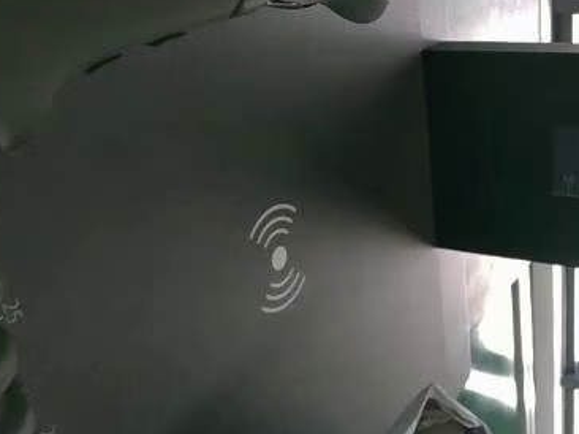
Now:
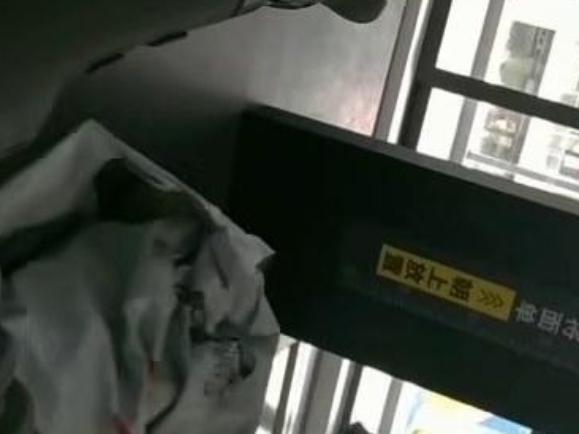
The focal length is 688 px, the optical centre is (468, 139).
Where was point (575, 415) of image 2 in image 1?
out of view
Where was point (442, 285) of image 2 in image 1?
out of view
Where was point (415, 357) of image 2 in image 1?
out of view
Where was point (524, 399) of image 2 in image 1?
out of view
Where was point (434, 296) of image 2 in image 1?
out of view
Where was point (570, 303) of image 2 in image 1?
out of view
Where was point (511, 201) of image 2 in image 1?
out of view
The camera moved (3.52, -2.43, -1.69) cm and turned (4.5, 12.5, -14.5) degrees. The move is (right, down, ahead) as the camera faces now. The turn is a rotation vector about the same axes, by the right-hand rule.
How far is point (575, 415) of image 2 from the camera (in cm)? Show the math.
Same point in image 1: out of view, so can't triangulate
Depth ≈ 45.0 cm
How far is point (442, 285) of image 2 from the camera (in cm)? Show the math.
Same point in image 1: out of view, so can't triangulate
Depth ≈ 46.2 cm
